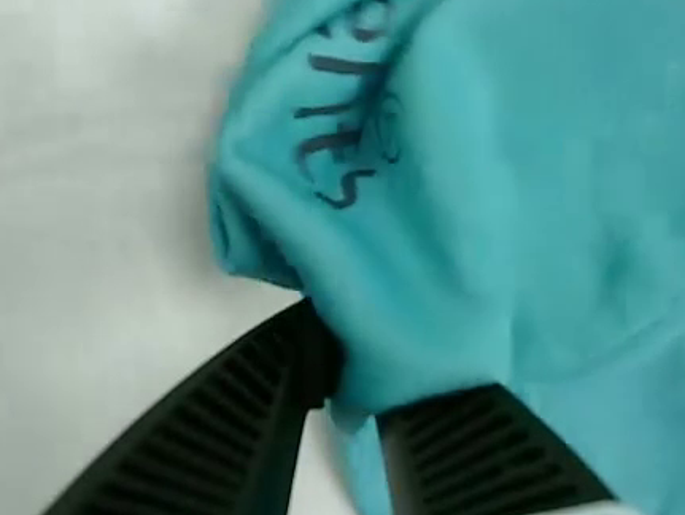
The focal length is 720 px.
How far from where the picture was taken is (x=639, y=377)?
0.15 m

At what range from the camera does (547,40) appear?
4.77 inches

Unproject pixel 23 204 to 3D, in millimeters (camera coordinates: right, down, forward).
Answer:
(-69, -12, 161)

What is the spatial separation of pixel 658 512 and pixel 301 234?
0.10 m

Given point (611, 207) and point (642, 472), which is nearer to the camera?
point (611, 207)

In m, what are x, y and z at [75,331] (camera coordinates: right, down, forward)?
(-0.061, 0.017, 0.172)

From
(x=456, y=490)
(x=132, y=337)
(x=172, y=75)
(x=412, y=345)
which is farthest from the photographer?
(x=132, y=337)

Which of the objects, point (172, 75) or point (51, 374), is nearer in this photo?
point (172, 75)

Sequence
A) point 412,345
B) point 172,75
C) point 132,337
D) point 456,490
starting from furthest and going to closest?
point 132,337
point 172,75
point 412,345
point 456,490

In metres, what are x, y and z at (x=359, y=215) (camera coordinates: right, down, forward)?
(0.003, -0.007, 0.125)

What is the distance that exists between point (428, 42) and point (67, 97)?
0.256 ft

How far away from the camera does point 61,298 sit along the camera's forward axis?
0.17 m

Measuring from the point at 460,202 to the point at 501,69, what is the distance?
2.5 centimetres

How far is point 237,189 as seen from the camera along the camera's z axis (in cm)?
12.5

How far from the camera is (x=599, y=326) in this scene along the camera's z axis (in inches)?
5.18

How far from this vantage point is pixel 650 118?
0.12 meters

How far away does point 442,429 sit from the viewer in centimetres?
10.2

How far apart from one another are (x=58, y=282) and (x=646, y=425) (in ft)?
0.44

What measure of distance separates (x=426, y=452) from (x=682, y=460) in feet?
0.28

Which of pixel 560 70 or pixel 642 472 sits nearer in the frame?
pixel 560 70

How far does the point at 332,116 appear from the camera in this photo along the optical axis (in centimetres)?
12.8

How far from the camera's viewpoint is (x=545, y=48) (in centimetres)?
12.1

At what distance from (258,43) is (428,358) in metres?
0.06
